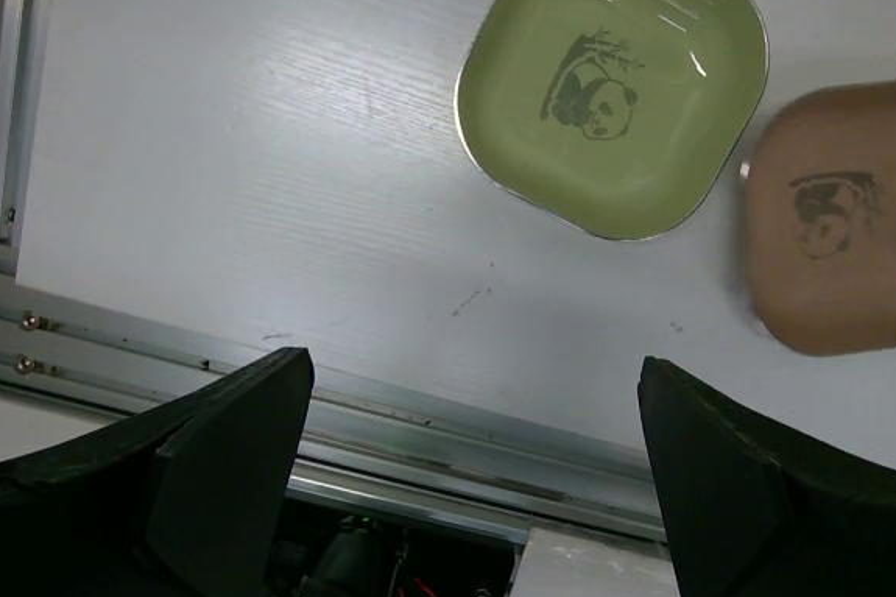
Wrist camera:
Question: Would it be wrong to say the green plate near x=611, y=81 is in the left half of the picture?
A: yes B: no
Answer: A

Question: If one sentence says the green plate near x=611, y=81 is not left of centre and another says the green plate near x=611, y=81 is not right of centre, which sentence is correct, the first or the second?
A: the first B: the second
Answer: A

